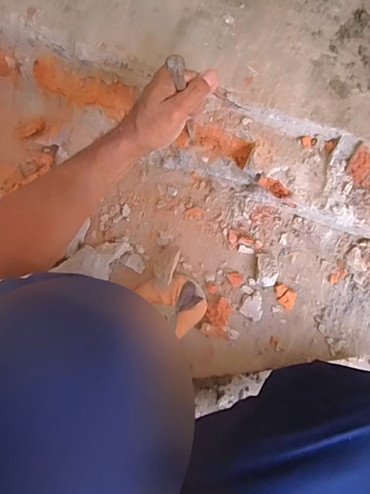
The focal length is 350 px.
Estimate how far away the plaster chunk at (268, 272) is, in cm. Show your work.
Edges: (267, 253), (267, 287)
Actual size ≈ 5.6 cm
Size in pixels = 287 - 253 = 34 px
Depth = focal length · actual size / size in pixels = 350 · 5.6 / 34 = 57.6 cm
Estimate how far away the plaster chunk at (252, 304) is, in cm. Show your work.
Edges: (255, 290), (255, 322)
Actual size ≈ 5.1 cm
Size in pixels = 322 - 290 = 32 px
Depth = focal length · actual size / size in pixels = 350 · 5.1 / 32 = 55.8 cm
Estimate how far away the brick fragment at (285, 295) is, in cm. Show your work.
Edges: (274, 288), (295, 303)
Actual size ≈ 4.2 cm
Size in pixels = √((295 - 274)² + (303 - 288)²) = 26 px
Depth = focal length · actual size / size in pixels = 350 · 4.2 / 26 = 56.5 cm
